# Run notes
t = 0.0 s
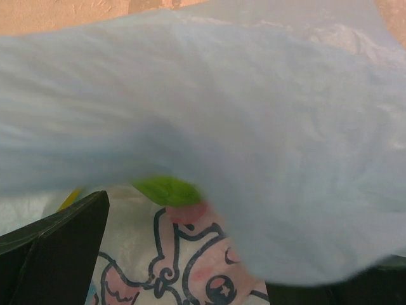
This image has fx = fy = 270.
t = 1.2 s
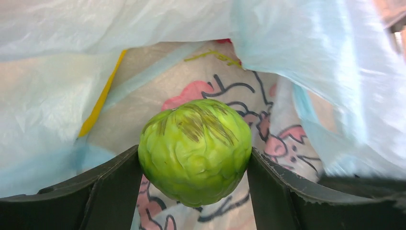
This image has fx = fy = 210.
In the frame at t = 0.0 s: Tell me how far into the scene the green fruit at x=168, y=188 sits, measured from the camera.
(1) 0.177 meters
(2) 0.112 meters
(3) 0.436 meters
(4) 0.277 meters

1

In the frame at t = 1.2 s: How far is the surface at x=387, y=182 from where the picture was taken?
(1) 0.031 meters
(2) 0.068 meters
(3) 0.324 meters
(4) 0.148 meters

4

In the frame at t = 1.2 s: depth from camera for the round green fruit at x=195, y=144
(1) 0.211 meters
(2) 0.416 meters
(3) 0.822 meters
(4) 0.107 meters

4

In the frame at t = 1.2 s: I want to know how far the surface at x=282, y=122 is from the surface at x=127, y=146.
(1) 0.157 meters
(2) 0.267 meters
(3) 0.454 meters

1

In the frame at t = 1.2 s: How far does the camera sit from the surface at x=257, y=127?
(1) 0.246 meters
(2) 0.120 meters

1

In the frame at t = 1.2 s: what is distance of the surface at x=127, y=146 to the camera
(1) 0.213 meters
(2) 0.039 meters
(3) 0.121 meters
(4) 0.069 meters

1

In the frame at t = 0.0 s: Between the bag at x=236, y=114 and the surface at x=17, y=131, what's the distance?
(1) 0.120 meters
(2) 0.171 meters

2

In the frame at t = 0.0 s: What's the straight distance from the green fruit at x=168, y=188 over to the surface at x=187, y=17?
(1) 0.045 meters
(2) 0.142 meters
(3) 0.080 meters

2

